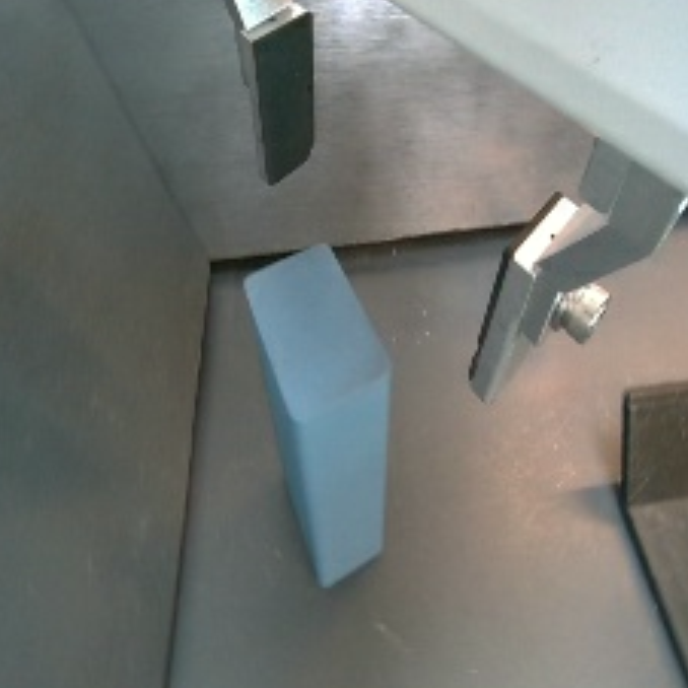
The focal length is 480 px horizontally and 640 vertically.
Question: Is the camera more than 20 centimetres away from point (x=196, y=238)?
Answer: yes

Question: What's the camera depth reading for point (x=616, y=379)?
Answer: 25.9 centimetres or so.

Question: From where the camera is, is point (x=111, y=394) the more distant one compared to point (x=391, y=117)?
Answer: no

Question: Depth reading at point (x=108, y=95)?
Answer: Roughly 28.7 centimetres.

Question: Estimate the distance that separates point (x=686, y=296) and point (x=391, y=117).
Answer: I'd say 19.9 centimetres.

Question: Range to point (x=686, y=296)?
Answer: About 28.6 centimetres from the camera.

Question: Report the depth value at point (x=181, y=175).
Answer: Estimated at 30.0 centimetres.

